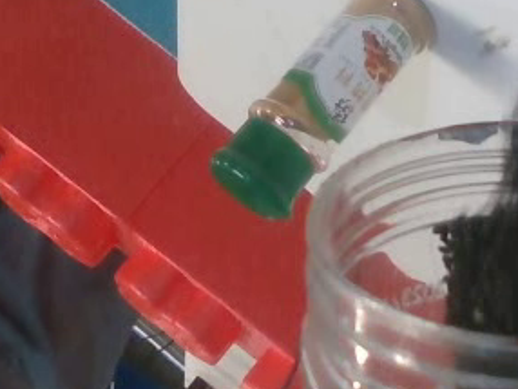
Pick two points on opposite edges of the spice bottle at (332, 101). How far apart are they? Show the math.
Actual size ≈ 3.1 cm
Edges: (292, 69), (355, 120)
Size in pixels = √((355 - 292)² + (120 - 69)²) = 81 px
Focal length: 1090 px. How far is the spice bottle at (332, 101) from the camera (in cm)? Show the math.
Distance from the camera = focal length × actual size / size in pixels = 1090 × 3.1 / 81 = 41.7 cm
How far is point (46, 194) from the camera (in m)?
0.964
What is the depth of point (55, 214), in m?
0.964
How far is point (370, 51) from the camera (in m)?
0.413
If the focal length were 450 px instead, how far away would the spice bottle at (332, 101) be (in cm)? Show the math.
Distance from the camera = focal length × actual size / size in pixels = 450 × 3.1 / 81 = 17.2 cm
